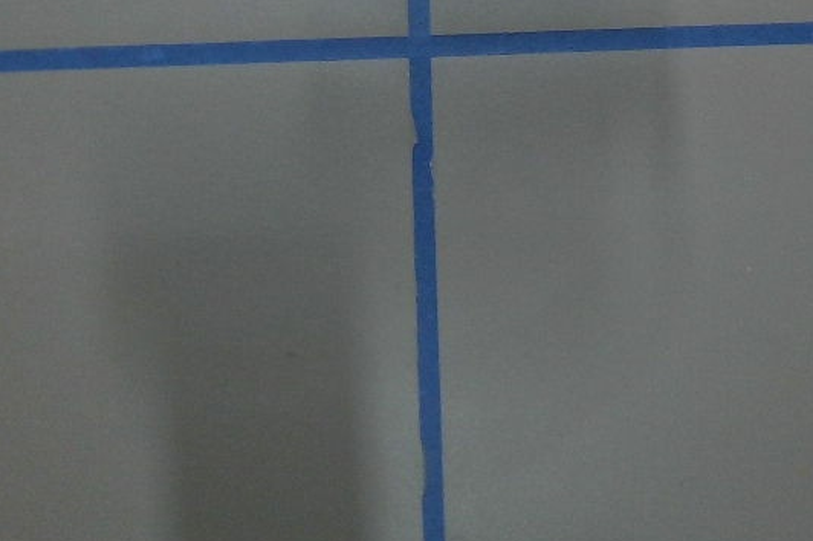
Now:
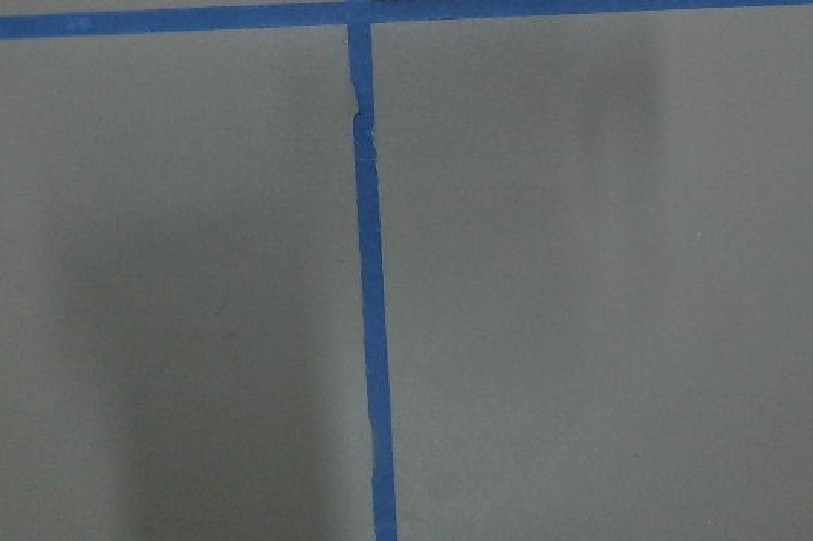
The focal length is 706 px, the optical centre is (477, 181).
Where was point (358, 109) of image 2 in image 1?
[417, 140]
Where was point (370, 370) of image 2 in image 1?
[423, 393]
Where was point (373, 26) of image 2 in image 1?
[434, 60]
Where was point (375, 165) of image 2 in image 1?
[432, 194]
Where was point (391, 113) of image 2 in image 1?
[449, 145]
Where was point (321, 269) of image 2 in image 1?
[378, 294]
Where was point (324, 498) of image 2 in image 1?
[376, 516]
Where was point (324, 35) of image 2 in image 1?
[386, 69]
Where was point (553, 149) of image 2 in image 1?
[605, 181]
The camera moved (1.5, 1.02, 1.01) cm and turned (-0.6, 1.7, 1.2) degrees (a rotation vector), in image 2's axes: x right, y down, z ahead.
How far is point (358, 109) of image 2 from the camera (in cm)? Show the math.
In image 1: (417, 140)
Lens distortion: small
Corrected for the turn = (417, 140) rotated by (0.6, -1.7, -1.2) degrees = (395, 134)
Shift in x = 395 - 358 = 37 px
Pixels from centre = 395 - 477 = -82 px
Depth = (focal length * move right - pixels from centre * move ahead) / shift = (706 * 1.5 - (-82) * 1.01) / 37 = (1059 - (-82.82)) / 37 = 1141.82 / 37 = 30.9 cm
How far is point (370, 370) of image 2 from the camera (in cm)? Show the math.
In image 1: (423, 393)
Lens distortion: small
Corrected for the turn = (423, 393) rotated by (0.6, -1.7, -1.2) degrees = (406, 387)
Shift in x = 406 - 370 = 36 px
Pixels from centre = 406 - 477 = -71 px
Depth = (focal length * move right - pixels from centre * move ahead) / shift = (706 * 1.5 - (-71) * 1.01) / 36 = (1059 - (-71.71)) / 36 = 1130.71 / 36 = 31.4 cm
